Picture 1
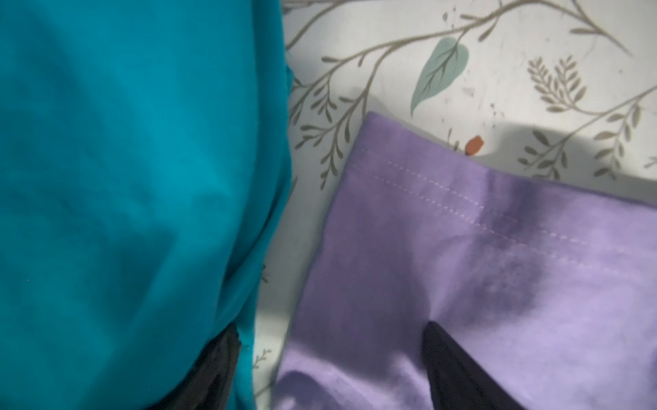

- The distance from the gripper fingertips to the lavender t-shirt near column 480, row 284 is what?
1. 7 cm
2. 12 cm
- 1
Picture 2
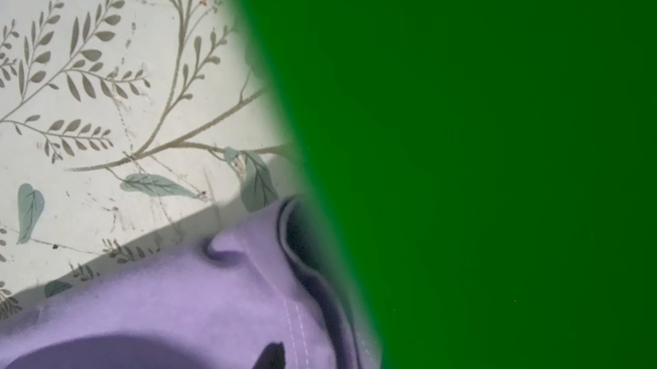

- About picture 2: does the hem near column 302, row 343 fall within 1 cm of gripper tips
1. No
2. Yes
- 1
